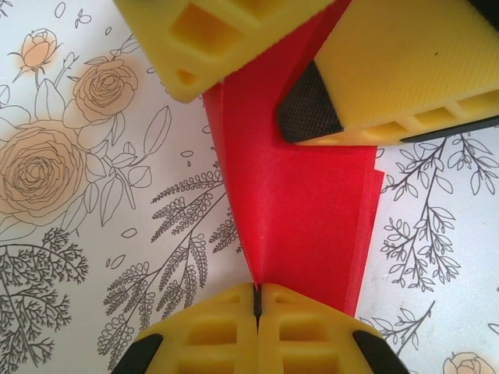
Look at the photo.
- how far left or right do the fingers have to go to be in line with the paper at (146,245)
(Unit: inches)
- left: 1.5 in
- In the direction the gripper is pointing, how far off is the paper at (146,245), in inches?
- 0.6 in
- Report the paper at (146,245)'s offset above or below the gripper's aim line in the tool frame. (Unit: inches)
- up: 0.3 in
